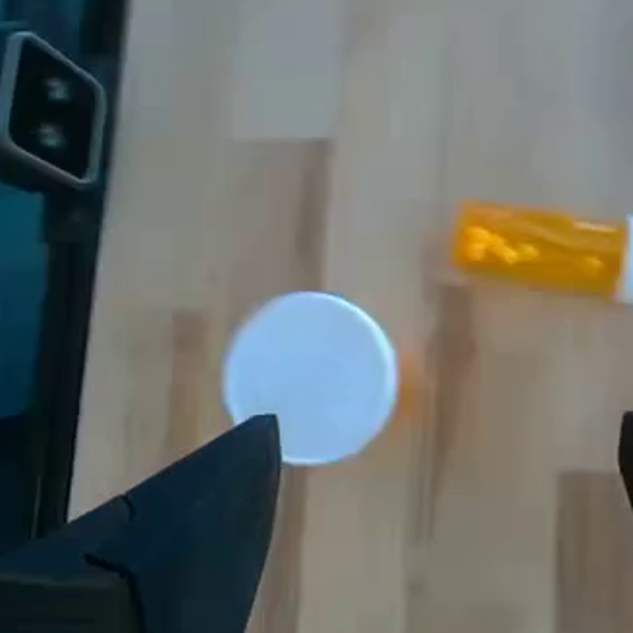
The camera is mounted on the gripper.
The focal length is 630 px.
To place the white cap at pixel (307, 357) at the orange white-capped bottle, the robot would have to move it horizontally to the right in the image.
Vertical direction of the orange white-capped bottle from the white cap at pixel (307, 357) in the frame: up
